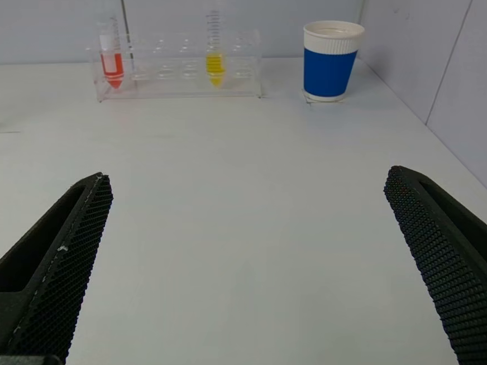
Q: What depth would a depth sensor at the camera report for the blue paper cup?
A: Approximately 44.3cm.
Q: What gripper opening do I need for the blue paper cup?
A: Approximately 6.3cm.
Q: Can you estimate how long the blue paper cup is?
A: Around 10.6cm long.
